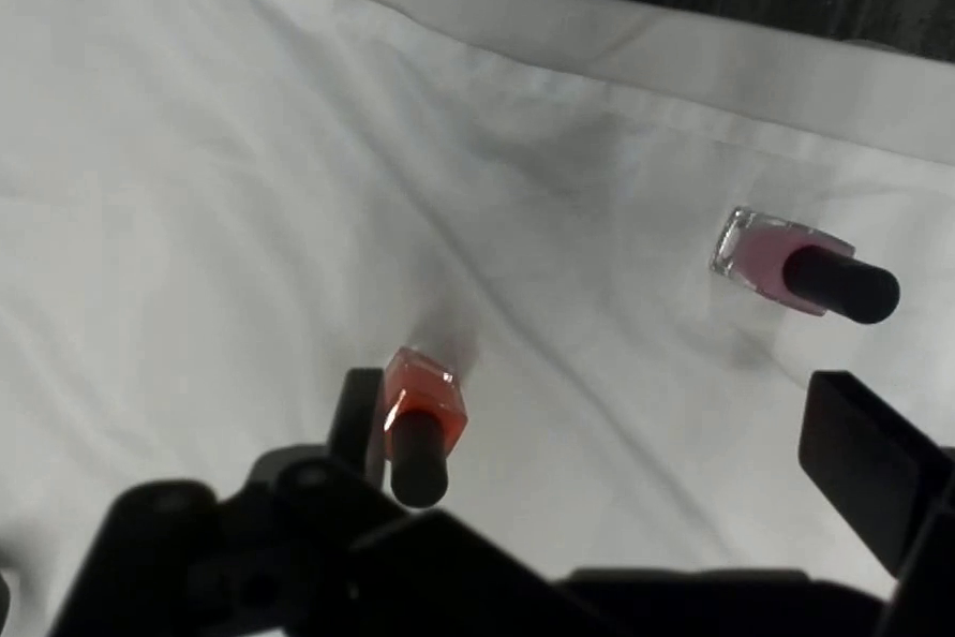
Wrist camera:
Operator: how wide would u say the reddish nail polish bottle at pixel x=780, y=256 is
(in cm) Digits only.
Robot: 2.7
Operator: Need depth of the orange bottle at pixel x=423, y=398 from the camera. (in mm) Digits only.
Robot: 262
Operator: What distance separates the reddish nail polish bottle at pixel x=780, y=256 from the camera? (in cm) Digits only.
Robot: 26.8
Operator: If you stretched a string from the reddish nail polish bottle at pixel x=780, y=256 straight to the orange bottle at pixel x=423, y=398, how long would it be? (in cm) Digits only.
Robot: 13.0
